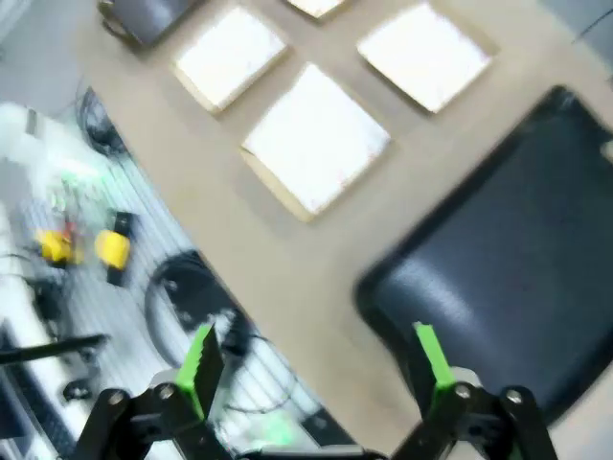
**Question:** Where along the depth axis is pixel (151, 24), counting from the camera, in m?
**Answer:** 0.485m

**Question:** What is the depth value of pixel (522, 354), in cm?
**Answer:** 32.5cm

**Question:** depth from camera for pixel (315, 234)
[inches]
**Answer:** 15.6in

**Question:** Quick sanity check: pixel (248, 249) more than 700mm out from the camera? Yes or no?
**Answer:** No

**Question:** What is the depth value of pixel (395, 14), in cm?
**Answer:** 40.1cm

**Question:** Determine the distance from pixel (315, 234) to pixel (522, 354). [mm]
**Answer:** 278mm

